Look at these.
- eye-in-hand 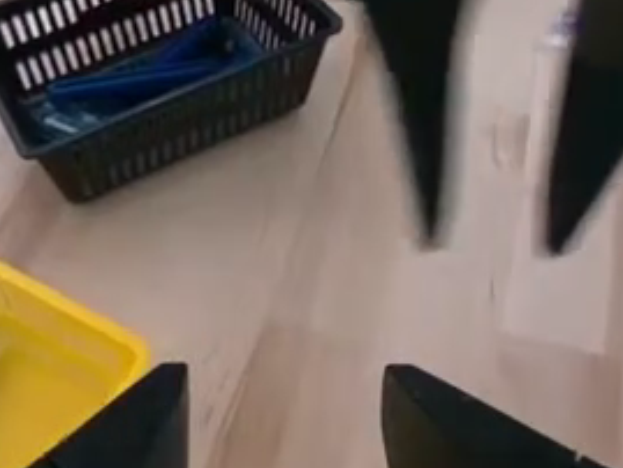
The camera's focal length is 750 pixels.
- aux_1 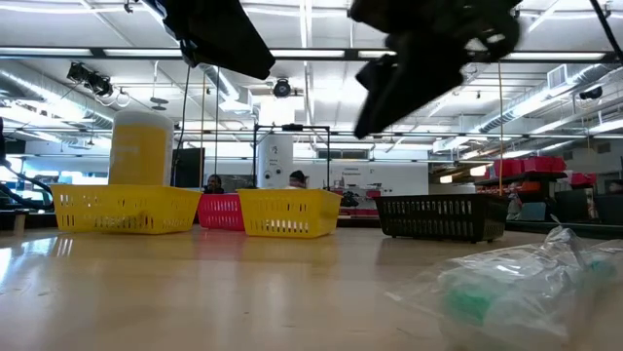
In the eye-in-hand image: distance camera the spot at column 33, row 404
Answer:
28.1 cm
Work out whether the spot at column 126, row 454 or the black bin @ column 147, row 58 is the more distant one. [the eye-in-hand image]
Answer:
The black bin @ column 147, row 58
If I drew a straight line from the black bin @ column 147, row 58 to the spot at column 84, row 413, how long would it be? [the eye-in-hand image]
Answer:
20.6 cm
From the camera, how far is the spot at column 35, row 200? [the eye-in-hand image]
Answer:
35.0 cm
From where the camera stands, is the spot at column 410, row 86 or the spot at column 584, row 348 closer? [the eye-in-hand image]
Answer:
The spot at column 410, row 86
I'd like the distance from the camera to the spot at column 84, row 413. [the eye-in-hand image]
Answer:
27.9 cm
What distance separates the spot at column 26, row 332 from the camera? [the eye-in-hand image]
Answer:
27.4 cm
